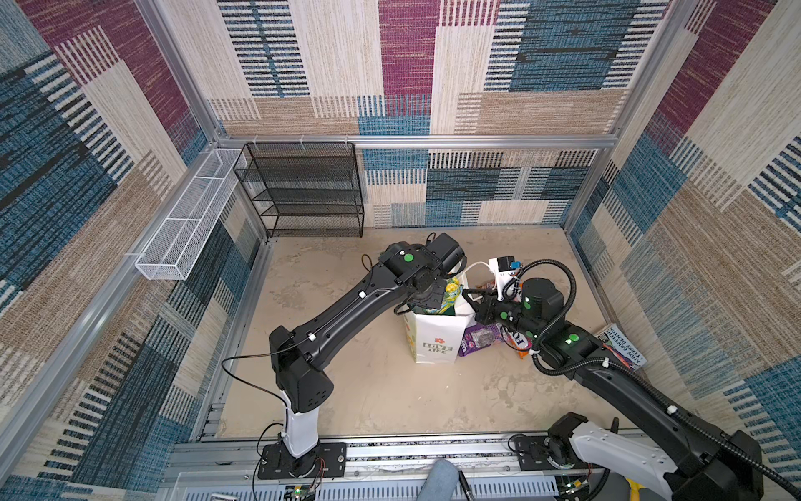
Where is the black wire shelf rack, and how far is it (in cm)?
(306, 189), 113.5 cm
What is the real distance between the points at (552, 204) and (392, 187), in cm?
62.1
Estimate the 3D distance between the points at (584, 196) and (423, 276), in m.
0.94
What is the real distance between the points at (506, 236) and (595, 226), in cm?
30.4
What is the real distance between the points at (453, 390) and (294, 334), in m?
0.54
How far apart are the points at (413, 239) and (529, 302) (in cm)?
70.1
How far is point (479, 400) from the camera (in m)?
0.84
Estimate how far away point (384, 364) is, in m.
0.90
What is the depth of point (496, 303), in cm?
66.5
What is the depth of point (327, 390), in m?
0.51
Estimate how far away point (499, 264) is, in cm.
67.1
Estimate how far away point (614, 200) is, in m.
1.01
